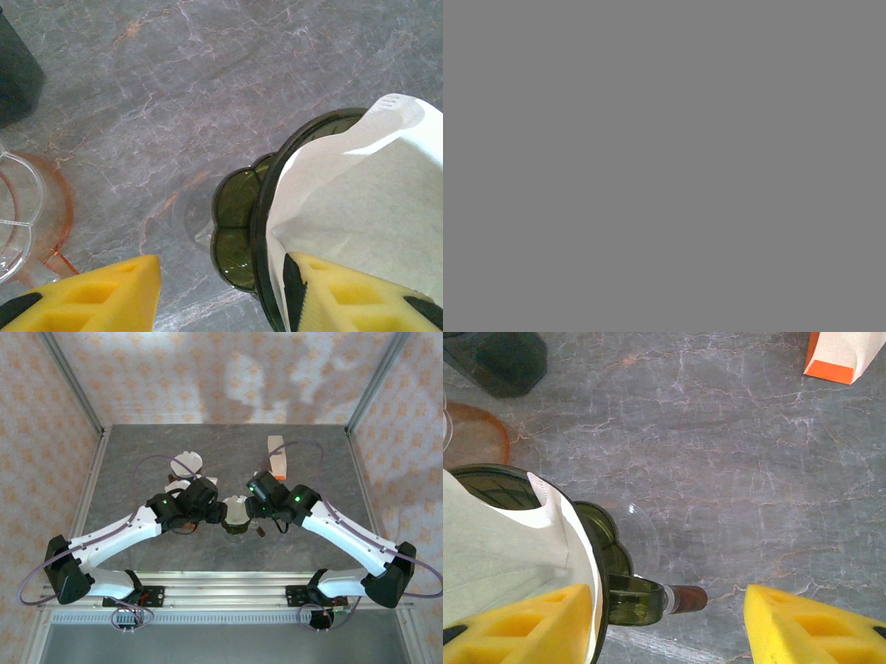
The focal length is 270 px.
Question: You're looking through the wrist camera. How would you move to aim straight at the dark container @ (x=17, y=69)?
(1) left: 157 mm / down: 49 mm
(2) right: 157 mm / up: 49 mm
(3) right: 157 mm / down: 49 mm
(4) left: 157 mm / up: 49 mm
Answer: (4) left: 157 mm / up: 49 mm

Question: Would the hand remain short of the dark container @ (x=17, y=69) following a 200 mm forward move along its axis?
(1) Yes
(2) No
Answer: (2) No

